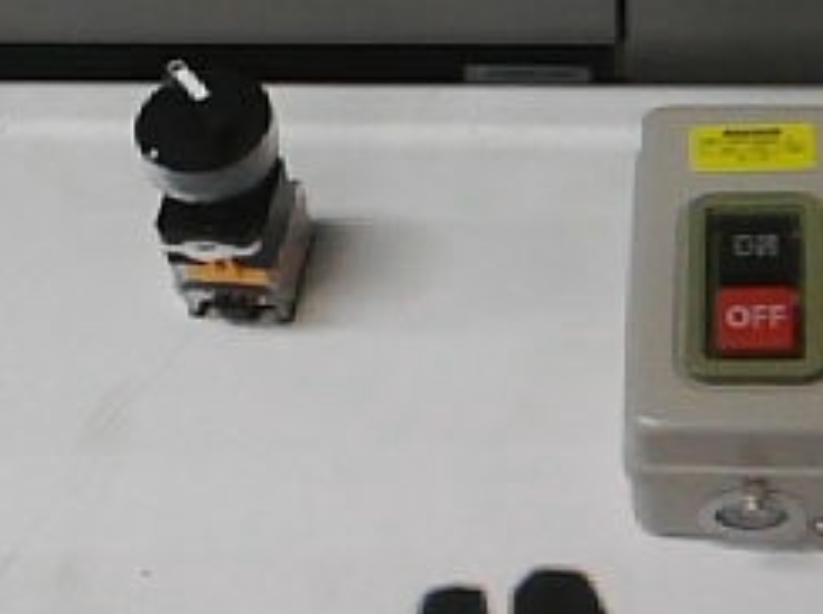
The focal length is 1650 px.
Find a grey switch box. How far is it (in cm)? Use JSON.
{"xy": [757, 394], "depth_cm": 36.3}
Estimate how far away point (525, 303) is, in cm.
44.6
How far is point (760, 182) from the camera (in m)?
0.399
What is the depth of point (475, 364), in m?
0.434
